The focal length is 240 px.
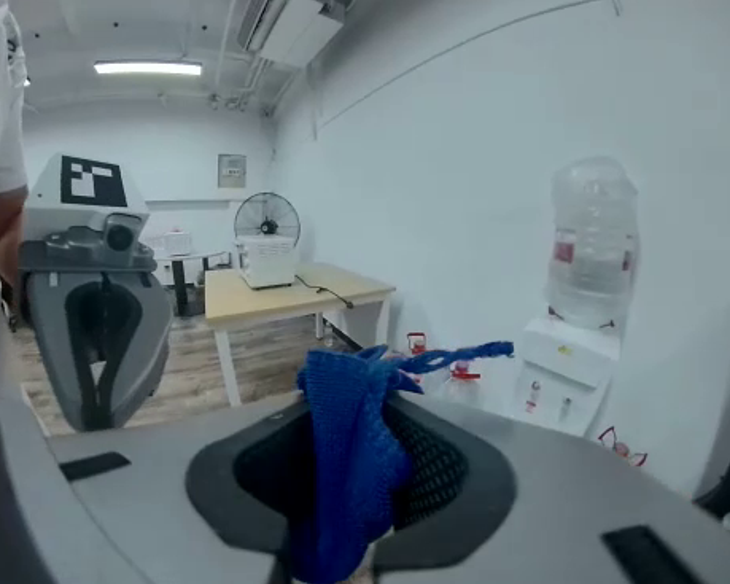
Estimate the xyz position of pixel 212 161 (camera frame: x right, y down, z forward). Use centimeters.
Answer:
(-268.2, -224.5, 341.9)

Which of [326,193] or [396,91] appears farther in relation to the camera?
[326,193]

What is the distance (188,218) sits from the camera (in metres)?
3.472

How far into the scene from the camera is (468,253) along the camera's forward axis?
3.773 feet

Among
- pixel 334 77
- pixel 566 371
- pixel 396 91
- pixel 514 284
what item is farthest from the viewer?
pixel 334 77

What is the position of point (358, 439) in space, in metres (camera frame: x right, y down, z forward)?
(-0.002, 0.057, 0.085)

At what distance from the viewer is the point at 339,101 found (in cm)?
190.9

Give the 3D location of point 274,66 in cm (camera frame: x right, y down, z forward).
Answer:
(-123.7, -304.6, 234.6)

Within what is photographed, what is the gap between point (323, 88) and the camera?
83.52 inches

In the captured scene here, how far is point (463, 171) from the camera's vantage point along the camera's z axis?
1088mm

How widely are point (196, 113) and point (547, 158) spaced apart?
4.979 metres

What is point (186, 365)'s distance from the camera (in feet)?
5.572

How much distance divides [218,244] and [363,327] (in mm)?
3356

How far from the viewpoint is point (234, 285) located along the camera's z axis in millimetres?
1323

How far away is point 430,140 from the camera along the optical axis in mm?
1213

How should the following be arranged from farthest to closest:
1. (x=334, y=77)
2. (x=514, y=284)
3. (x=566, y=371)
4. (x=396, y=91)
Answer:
(x=334, y=77) → (x=396, y=91) → (x=514, y=284) → (x=566, y=371)

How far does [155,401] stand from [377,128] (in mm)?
2506

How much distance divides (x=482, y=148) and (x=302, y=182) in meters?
2.329

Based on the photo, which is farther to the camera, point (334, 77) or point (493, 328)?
point (334, 77)

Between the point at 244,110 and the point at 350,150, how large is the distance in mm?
3340

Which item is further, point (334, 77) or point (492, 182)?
point (334, 77)

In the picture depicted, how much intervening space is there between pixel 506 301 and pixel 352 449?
3.730ft

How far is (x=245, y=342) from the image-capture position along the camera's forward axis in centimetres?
217.8
